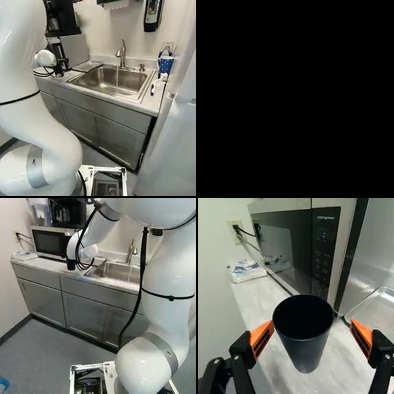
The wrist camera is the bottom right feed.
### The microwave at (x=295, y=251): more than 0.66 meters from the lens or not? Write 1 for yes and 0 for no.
0

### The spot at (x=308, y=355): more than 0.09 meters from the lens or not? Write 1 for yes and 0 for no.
1

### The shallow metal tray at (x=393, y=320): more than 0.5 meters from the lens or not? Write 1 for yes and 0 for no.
0

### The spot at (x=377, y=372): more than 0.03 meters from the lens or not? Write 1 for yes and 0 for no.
1

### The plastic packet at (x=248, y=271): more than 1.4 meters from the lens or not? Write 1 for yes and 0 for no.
0

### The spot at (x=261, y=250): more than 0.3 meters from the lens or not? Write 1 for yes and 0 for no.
1

